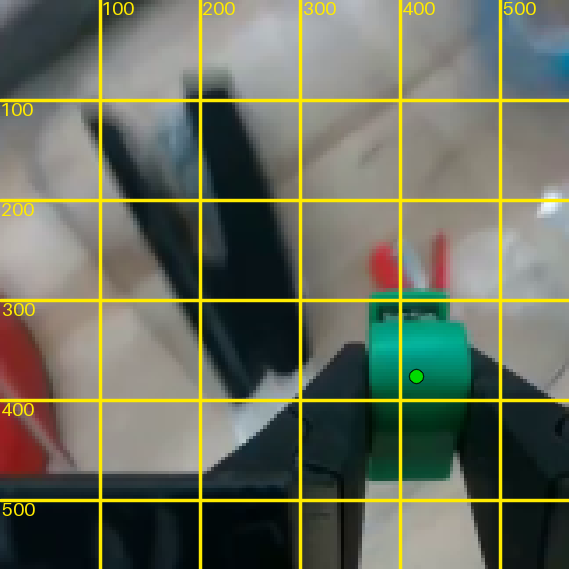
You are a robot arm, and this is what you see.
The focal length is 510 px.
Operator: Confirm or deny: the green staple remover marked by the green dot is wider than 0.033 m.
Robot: No.
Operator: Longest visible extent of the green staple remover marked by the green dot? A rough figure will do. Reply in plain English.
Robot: A ruler laid along the green staple remover marked by the green dot would read about 0.04 m.
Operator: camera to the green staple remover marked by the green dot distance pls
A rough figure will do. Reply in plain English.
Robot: Along the camera's viewing axis, the green staple remover marked by the green dot is 0.09 m out.
